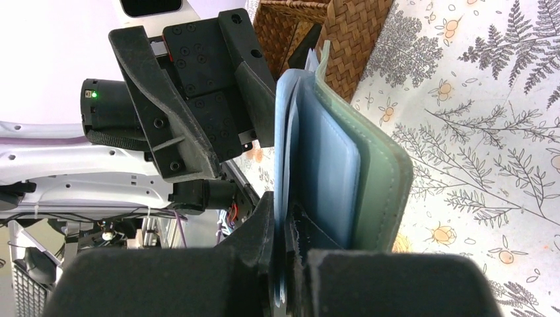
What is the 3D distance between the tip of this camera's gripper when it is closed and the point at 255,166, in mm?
411

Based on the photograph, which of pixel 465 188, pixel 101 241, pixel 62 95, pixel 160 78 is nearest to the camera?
pixel 160 78

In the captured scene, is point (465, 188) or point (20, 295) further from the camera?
point (20, 295)

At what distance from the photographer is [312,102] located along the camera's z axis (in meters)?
0.109

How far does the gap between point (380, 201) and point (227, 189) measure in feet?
1.709

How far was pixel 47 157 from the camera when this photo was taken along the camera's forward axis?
0.309 m

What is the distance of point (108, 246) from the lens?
1.341 metres

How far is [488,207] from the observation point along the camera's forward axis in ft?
0.741

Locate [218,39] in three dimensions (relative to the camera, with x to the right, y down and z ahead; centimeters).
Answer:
(-4.7, -9.0, 20.8)

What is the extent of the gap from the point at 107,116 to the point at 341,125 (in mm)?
226

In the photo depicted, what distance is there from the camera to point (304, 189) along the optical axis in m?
0.119

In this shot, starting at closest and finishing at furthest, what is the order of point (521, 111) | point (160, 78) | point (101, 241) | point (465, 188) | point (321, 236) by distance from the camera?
point (321, 236) → point (160, 78) → point (521, 111) → point (465, 188) → point (101, 241)

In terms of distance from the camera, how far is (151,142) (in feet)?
0.605

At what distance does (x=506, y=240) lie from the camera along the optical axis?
214 mm

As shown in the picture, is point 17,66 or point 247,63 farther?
point 17,66

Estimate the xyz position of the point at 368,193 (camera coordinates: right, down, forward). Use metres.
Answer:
(0.027, 0.010, 0.091)

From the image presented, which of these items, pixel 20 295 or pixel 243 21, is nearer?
pixel 243 21

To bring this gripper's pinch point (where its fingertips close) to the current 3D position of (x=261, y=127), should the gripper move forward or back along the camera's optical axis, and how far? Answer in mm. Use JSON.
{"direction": "forward", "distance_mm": 51}

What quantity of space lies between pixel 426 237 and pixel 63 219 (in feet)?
2.840

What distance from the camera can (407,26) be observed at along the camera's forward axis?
305 millimetres

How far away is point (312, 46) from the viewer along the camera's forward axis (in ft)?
1.450

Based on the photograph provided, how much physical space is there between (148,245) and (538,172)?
58.26 inches

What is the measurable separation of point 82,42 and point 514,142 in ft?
2.536

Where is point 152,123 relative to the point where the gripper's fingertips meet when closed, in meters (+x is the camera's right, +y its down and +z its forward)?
(-0.084, -0.043, 0.036)

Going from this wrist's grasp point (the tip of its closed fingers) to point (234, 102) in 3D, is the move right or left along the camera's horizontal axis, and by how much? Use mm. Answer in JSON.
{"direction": "left", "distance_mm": 36}

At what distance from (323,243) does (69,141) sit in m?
0.345

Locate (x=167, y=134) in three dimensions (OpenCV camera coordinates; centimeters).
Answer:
(-7.6, -1.8, 18.8)
